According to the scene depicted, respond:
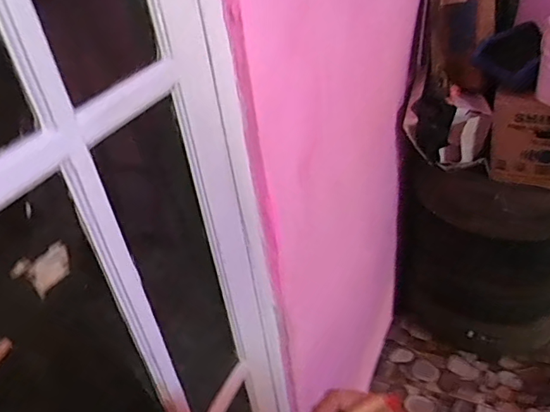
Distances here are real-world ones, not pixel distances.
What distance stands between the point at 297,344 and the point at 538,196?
2.914 feet

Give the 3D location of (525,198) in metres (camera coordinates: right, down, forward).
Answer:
(0.735, -0.023, 1.389)

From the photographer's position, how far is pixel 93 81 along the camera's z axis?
2.109ft

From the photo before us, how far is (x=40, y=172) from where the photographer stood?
0.371 metres

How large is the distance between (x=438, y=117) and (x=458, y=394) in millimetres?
959

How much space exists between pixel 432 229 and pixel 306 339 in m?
0.573

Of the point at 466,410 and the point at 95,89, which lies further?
the point at 466,410

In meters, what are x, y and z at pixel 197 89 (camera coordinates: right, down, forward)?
(-0.083, -0.126, 0.525)

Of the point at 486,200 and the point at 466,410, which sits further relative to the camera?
the point at 466,410

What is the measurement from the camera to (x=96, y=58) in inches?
24.49

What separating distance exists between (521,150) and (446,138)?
210mm

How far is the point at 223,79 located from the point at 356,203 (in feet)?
3.520

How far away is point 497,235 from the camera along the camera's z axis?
1.501 metres

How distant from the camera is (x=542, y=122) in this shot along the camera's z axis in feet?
4.271

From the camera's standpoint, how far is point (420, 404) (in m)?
1.638

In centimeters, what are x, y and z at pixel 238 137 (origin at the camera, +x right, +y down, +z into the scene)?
(-4.6, -8.8, 62.0)

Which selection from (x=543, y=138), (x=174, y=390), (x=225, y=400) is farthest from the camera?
(x=543, y=138)

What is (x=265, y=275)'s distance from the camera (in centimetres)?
76.8

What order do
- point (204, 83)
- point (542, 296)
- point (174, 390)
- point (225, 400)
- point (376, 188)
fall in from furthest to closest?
point (542, 296), point (376, 188), point (225, 400), point (174, 390), point (204, 83)

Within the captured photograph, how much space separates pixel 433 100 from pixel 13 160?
1.270 meters

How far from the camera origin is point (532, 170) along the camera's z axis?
136.8cm

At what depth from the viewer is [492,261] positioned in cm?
167.5
